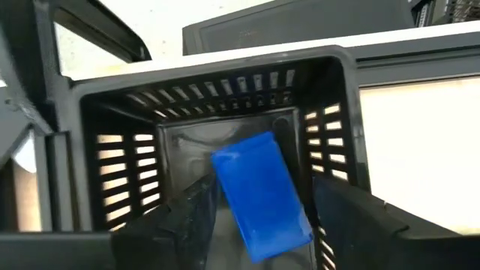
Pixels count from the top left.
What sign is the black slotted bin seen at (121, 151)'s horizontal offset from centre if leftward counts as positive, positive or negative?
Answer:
positive
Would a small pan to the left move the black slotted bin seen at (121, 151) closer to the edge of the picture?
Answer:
no
